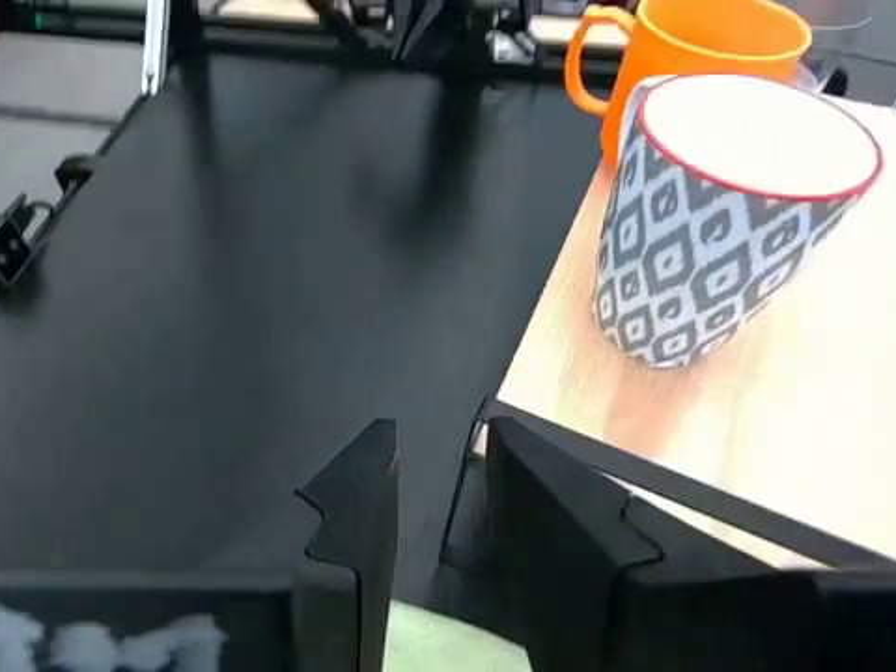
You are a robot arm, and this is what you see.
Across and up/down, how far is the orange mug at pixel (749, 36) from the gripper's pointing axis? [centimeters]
19.9 centimeters to the right and 9.7 centimeters up
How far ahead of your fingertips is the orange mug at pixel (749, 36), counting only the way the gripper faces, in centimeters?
28.3 centimeters
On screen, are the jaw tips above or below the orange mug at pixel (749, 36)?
below
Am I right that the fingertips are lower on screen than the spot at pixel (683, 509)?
no
